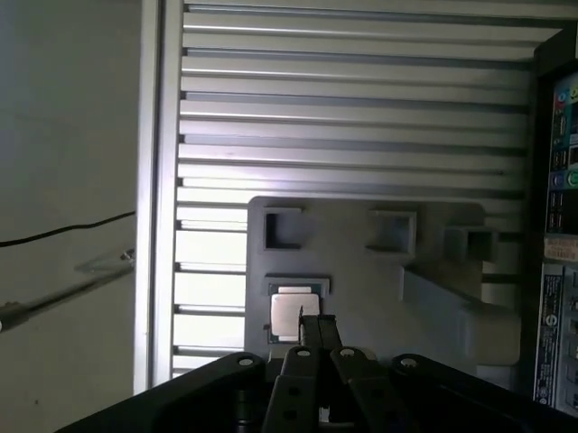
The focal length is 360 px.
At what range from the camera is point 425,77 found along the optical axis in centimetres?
32.6

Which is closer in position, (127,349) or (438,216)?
(438,216)

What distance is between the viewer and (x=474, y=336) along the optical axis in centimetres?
19.0

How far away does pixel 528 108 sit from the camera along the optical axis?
325 mm

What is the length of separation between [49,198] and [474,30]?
129.1cm

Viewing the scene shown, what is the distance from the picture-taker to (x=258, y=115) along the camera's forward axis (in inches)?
12.89

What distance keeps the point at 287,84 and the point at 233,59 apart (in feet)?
0.18

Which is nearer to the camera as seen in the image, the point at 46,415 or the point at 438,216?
the point at 438,216

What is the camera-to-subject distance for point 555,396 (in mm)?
315

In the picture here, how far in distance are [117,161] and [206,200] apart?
3.240 feet

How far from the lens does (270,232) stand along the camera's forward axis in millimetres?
323

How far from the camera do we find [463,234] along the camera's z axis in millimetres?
288

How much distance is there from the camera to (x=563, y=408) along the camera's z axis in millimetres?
311

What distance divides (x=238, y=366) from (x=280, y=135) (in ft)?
0.83

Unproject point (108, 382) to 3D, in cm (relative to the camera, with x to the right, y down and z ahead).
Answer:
(-61.1, 54.5, 119.3)

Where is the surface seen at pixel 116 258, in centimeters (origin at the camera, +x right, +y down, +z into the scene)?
(-57.2, 12.4, 117.5)

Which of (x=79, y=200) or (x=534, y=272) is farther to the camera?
(x=79, y=200)

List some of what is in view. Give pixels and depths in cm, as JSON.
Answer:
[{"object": "cpu", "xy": [291, 314], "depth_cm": 31.2}]
